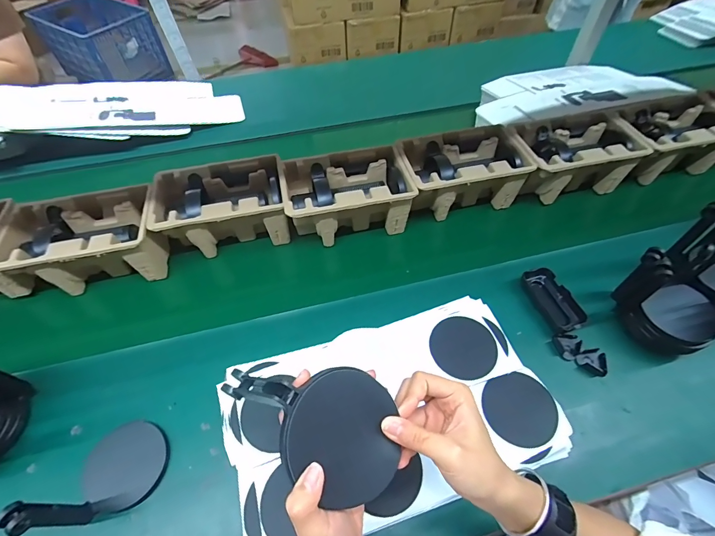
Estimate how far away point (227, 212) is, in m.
0.60
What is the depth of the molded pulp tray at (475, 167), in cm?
68.0
